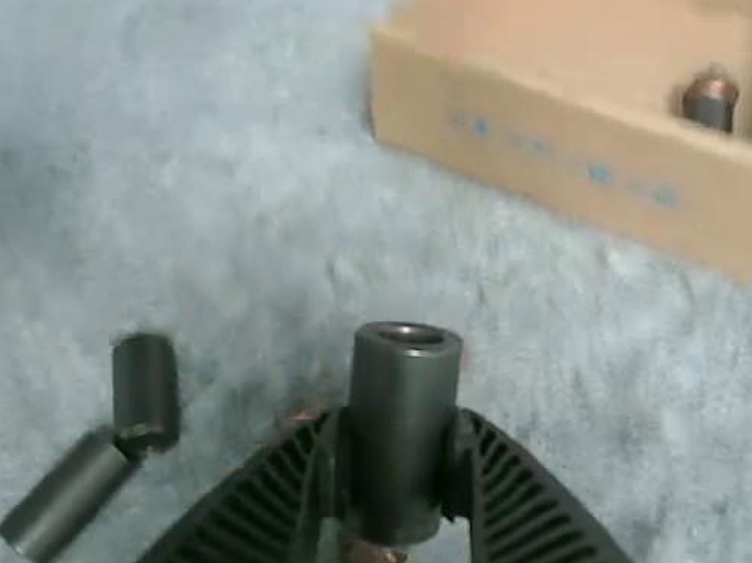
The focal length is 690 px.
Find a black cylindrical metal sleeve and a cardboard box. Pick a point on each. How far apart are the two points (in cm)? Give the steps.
Black cylindrical metal sleeve: at (400, 418), depth: about 11.6 cm
Cardboard box: at (535, 58), depth: about 30.1 cm
Gap across the image: about 13.4 cm
Depth gap = 30.1 - 11.6 = 18.5 cm
Straight-line distance = sqrt(gap across the image^2 + depth gap^2) = sqrt(13.4^2 + 18.5^2) = 22.8 cm
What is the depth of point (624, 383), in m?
0.215
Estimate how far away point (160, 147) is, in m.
0.277
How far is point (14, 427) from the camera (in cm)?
21.1
